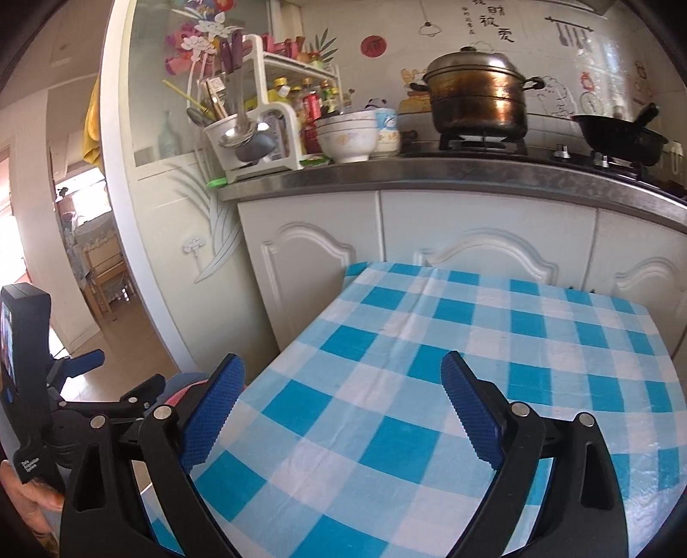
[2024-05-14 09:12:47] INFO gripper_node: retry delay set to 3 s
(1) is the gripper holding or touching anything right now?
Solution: no, its jaws are open and there's nothing between them.
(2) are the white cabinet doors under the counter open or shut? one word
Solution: shut
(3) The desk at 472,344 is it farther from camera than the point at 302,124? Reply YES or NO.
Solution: NO.
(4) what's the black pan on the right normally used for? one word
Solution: frying
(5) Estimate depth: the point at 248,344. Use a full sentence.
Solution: Seen from the camera, the point at 248,344 lies at a depth of 85.7 centimeters.
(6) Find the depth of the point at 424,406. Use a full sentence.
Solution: The distance from the camera to the point at 424,406 comes out to 22.8 centimeters.
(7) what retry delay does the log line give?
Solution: 3 s
